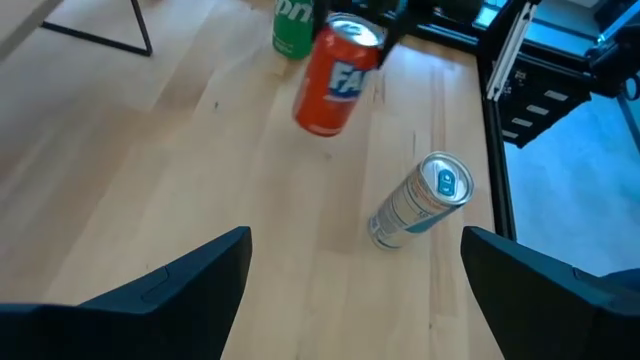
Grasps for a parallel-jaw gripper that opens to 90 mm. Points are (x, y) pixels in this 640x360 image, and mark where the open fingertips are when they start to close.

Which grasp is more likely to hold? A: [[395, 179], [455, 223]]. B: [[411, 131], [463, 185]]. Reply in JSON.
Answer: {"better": "A", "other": "slips"}

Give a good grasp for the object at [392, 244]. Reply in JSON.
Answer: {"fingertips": [[402, 164], [458, 223]]}

